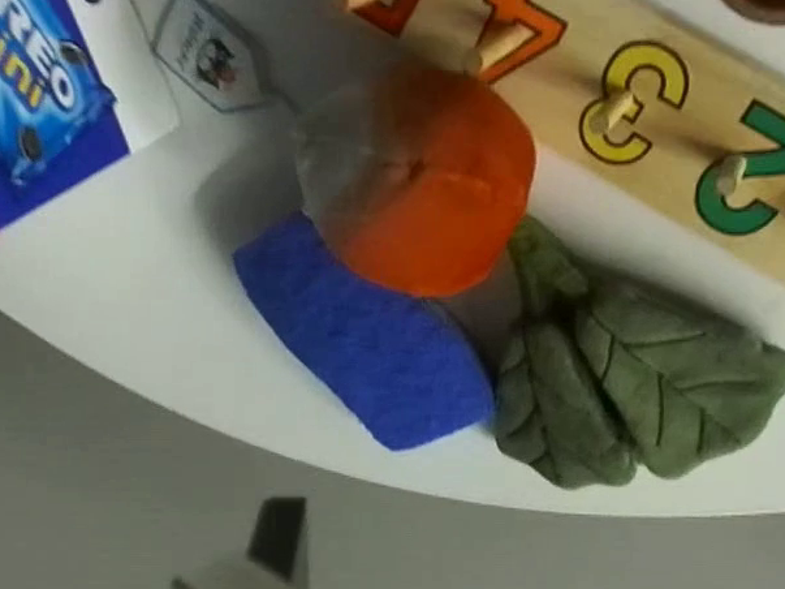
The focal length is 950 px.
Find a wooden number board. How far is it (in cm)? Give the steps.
Location: (672, 147)
Edges: (601, 178), (687, 24)
Apparent size = sqrt((687 - 601)^2 + (178 - 24)^2) = 176 px
Real size ≈ 5.5 cm
Depth = focal length * real size / apparent size = 950 * 5.5 / 176 = 29.7 cm
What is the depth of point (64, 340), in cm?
50.1
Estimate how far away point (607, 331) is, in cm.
33.9
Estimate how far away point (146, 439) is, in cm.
87.6
